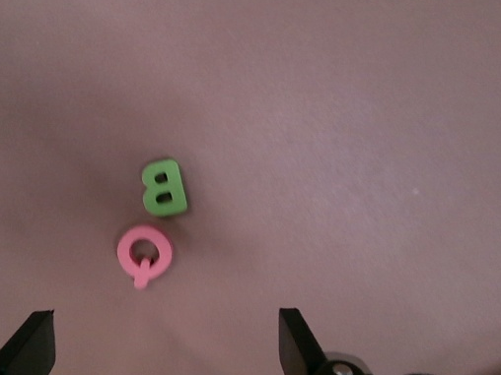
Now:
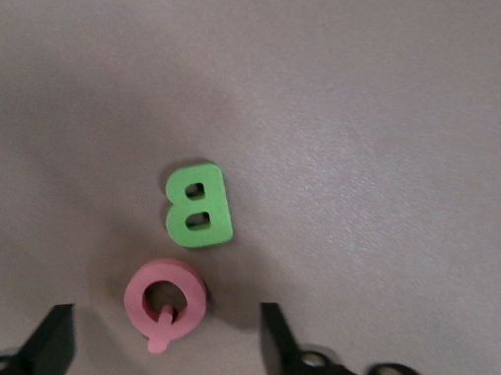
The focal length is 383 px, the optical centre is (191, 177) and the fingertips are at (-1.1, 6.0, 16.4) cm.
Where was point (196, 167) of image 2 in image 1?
[161, 162]
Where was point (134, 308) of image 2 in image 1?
[124, 258]
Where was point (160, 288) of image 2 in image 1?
[141, 242]
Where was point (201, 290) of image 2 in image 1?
[168, 245]
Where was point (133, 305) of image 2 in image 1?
[123, 256]
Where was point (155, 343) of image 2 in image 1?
[139, 282]
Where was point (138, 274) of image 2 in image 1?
[126, 234]
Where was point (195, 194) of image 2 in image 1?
[161, 180]
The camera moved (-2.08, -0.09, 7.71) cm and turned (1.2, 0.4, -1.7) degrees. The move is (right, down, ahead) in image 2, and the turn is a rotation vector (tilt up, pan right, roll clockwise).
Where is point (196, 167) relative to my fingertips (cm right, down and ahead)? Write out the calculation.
Same point in image 1: (161, 162)
Lens distortion: small
Without the rotation = (161, 162) rotated by (-1.2, -0.4, 1.7) degrees = (159, 169)
Disparity in x = 159 - 196 = -37 px
Pixels from centre = 159 - 191 = -32 px
Depth = (focal length * move right - pixels from centre * move ahead) / disparity = (383 * (-2.08) - (-32) * 7.71) / (-37) = (-796.64 - (-246.72)) / (-37) = -549.92 / (-37) = 14.9 cm
Right of the camera = (x - centre x) * depth / focal length = (196 - 191) * 14.9 / 383 = 0.2 cm
Down from the camera = (y - centre y) * depth / focal length = (167 - 177) * 14.9 / 383 = -0.4 cm
From the fingertips = (right, down, depth) - fingertips = (0.2, -0.4, 14.9) - (-1.1, 6.0, 16.4) = (1.3, -6.4, -1.5) cm
Between the fingers? no
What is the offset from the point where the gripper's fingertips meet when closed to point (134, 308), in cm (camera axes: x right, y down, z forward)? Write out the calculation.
Same point in image 1: (124, 258)
Lens distortion: small
Without the rotation = (124, 258) rotated by (-1.2, -0.4, 1.7) degrees = (118, 264)
Disparity in y = 264 - 308 = -44 px
Pixels from centre = 264 - 177 = 87 px
Depth = (focal length * move down - pixels from centre * move ahead) / disparity = (383 * (-0.09) - 87 * 7.71) / (-44) = (-34.47 - 670.77) / (-44) = -705.24 / (-44) = 16.0 cm
Right of the camera = (x - centre x) * depth / focal length = (134 - 191) * 16.0 / 383 = -2.4 cm
Down from the camera = (y - centre y) * depth / focal length = (308 - 177) * 16.0 / 383 = 5.5 cm
From the fingertips = (right, down, depth) - fingertips = (-2.4, 5.5, 16.0) - (-1.1, 6.0, 16.4) = (-1.3, -0.5, -0.4) cm
Between the fingers? yes
